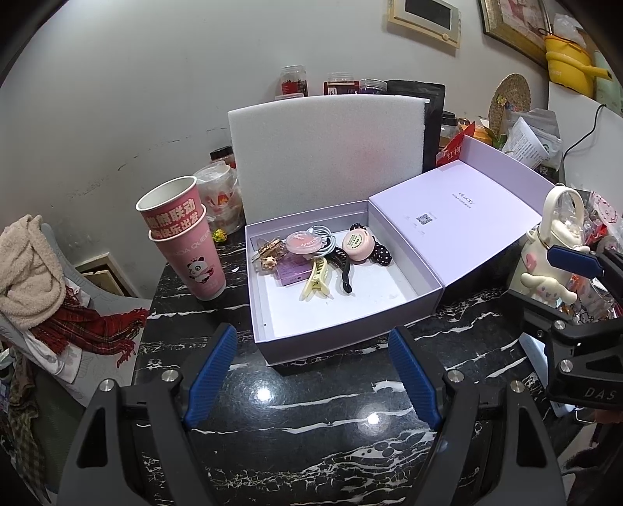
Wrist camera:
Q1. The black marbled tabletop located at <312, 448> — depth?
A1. It's roughly 7.4 inches from the lens.

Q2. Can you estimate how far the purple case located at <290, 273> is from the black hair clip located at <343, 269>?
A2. My estimate is 3.0 inches.

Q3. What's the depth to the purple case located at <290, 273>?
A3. About 13.6 inches.

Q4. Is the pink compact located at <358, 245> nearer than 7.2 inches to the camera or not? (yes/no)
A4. No

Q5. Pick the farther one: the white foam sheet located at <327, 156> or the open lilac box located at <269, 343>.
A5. That would be the white foam sheet.

